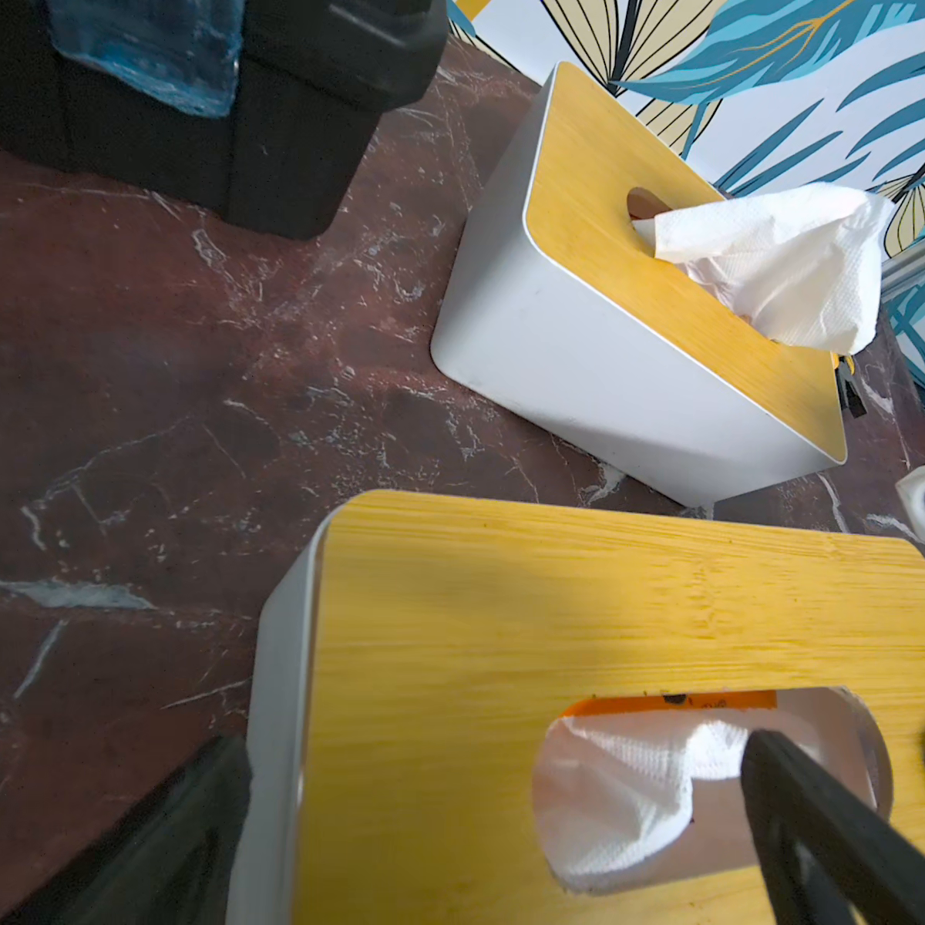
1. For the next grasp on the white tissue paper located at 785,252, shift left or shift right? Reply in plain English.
The lateral correction needed for the white tissue paper located at 785,252 is to the right.
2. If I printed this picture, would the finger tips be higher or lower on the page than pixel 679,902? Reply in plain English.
The finger tips are higher in the picture.
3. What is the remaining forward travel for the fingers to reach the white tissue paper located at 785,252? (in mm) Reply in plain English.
Ignoring sideways offset, the white tissue paper located at 785,252 is ahead of the fingertips along the gripper's pointing direction by 176 mm.
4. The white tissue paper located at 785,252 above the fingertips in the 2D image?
Yes.
